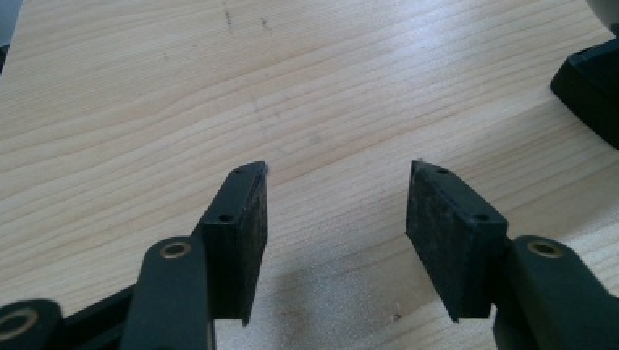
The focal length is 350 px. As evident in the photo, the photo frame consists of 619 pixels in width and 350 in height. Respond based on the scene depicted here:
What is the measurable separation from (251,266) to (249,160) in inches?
3.34

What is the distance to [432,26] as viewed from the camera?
0.20 m

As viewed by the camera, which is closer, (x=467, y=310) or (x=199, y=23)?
(x=467, y=310)

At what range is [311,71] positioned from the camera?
0.618 ft

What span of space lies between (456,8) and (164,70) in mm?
175

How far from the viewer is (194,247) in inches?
2.68

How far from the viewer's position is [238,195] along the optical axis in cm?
8.2

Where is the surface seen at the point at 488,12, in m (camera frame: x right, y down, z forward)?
(0.102, -0.093, 0.199)

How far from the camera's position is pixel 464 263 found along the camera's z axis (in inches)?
2.89

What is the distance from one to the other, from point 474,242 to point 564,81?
0.13 meters

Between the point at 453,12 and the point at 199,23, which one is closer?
the point at 453,12

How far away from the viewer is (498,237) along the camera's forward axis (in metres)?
0.07

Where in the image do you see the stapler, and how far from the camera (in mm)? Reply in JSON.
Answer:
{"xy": [606, 97], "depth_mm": 138}

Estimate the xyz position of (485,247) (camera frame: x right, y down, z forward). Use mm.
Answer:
(35, 15, 71)

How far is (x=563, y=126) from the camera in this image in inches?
5.91

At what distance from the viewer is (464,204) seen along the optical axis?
0.254 feet

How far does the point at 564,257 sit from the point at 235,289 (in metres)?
0.06

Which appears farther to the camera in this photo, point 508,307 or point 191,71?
point 191,71
